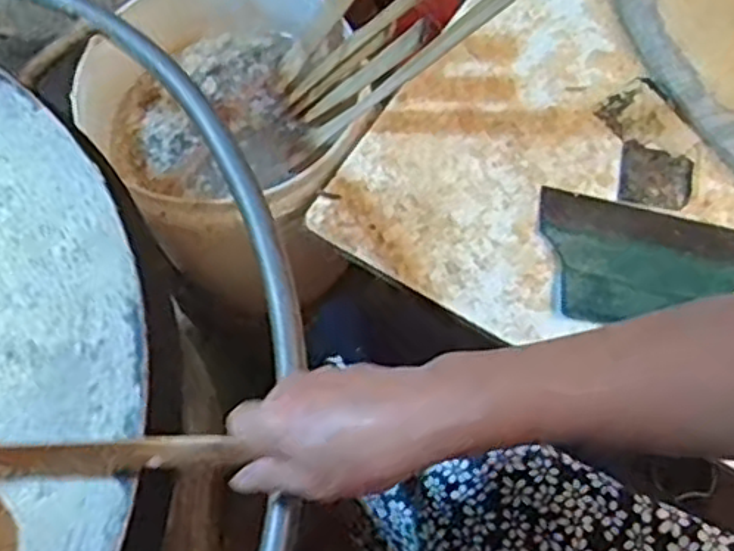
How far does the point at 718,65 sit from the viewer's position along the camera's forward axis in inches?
31.82

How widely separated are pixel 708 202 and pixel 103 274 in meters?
0.524

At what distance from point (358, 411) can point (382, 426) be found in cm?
1.4

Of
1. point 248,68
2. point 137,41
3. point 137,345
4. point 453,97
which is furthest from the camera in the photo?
point 248,68

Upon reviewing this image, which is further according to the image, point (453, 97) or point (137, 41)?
point (453, 97)

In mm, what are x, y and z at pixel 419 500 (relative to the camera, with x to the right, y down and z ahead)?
(37, 158, 584)

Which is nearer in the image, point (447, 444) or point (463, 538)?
point (447, 444)

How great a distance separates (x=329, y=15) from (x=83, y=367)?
19.55 inches

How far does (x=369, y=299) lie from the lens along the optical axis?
0.768 m

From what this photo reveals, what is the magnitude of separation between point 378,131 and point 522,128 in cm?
13.8

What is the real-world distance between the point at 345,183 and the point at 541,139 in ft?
0.631

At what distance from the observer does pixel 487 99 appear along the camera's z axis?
0.808 metres

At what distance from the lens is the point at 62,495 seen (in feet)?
1.577

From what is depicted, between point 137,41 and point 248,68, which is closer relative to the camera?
point 137,41

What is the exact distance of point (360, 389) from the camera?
41.4 cm

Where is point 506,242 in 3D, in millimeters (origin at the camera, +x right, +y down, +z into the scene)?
(124, -30, 742)

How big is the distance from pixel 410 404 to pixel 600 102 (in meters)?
0.504

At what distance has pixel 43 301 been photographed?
0.529 m

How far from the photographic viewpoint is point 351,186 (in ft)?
2.502

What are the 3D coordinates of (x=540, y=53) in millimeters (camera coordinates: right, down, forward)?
(173, -222, 831)

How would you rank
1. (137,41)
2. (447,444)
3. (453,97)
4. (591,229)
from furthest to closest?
1. (453,97)
2. (591,229)
3. (137,41)
4. (447,444)

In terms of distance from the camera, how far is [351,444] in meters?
0.407

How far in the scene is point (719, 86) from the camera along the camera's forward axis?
82.0cm
